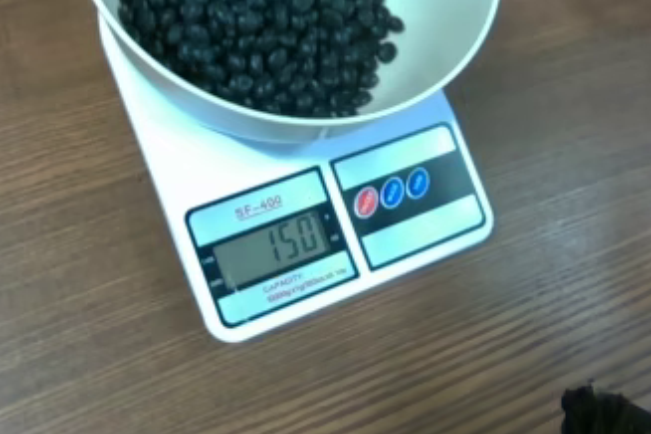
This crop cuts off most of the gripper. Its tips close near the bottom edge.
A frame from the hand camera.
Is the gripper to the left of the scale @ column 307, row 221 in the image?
yes
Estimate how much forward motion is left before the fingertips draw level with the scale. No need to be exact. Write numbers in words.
nineteen centimetres
